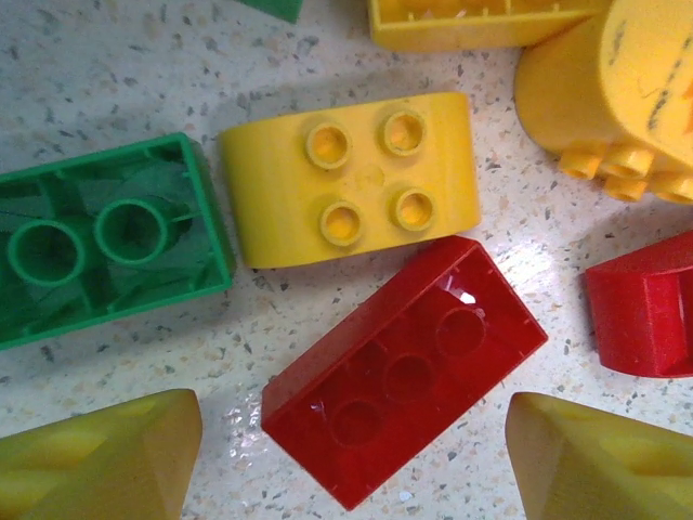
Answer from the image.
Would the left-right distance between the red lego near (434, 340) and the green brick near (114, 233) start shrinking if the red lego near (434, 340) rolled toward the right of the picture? no
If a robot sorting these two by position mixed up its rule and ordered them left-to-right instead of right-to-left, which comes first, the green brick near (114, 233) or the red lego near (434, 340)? the green brick
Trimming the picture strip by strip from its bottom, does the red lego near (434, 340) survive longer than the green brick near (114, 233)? no
